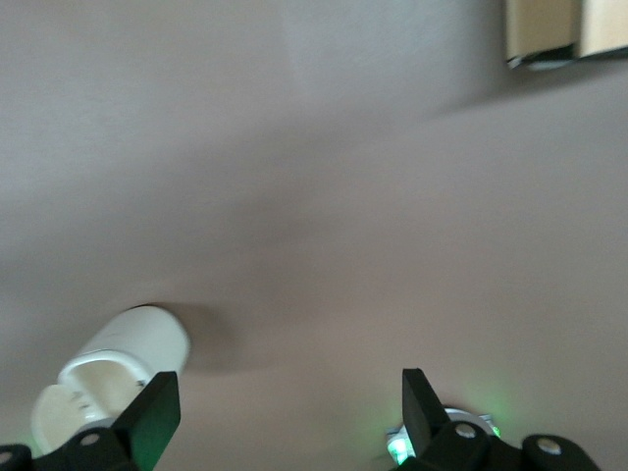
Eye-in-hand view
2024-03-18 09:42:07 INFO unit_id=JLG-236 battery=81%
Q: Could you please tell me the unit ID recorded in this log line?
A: The unit ID is JLG-236.
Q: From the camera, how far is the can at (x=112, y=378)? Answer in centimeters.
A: ~54.3 centimetres
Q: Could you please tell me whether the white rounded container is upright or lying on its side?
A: Lying on its side
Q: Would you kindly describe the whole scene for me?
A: A plain, greyish-beige surface fills most of the view, with a white rounded container at the lower left and part of a tan, boxy object at the top right. Two black gripper fingers reach in from the bottom edge. Behind the right finger is a partly hidden shiny object with a bright green glow around it.
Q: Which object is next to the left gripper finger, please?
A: The white rounded container is next to the left gripper finger.
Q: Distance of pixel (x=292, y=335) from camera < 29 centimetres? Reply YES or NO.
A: NO
